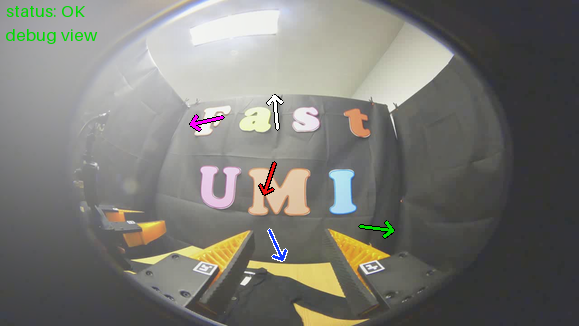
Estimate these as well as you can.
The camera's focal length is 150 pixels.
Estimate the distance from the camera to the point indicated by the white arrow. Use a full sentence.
In this image, the depth of the point indicated by the white arrow is roughly 1083 mm.
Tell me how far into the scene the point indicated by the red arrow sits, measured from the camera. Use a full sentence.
The z-distance from the camera to the point indicated by the red arrow is 840 mm.
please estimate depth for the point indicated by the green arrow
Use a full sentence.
The camera is separated from the point indicated by the green arrow by 741 mm.
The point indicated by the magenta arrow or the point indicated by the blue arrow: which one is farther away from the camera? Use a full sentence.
Ranking the point indicated by the magenta arrow and the point indicated by the blue arrow by depth, the farther comes out as the point indicated by the magenta arrow.
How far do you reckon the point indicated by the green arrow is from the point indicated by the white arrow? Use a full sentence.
The point indicated by the green arrow and the point indicated by the white arrow are 1451 mm apart.
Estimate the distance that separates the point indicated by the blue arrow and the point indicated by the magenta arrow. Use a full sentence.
distance from the point indicated by the blue arrow to the point indicated by the magenta arrow is roughly 1342 mm
